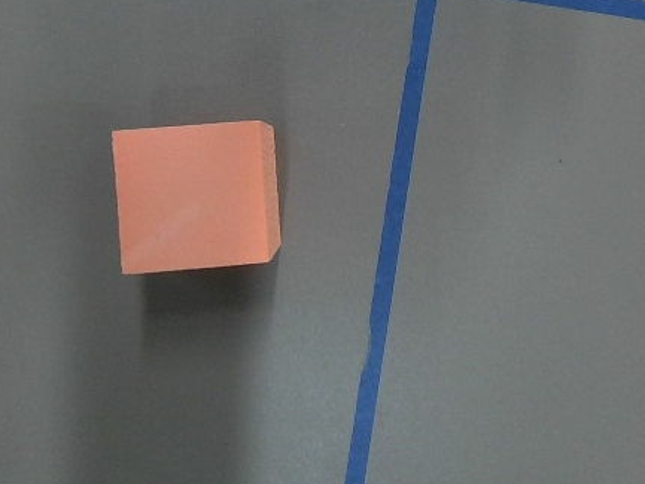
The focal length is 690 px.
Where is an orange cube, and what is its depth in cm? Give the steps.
Position in the image: (195, 197)
Endpoints: (192, 125), (203, 268)
Span in pixels = √((203 − 192)² + (268 − 125)²) = 143 px
Physical span ≈ 6.0 cm
Depth = focal length × physical span / span in pixels = 690 × 6.0 / 143 = 29.0 cm
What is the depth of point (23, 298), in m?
0.349
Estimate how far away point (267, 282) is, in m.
0.355
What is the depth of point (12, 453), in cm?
35.0
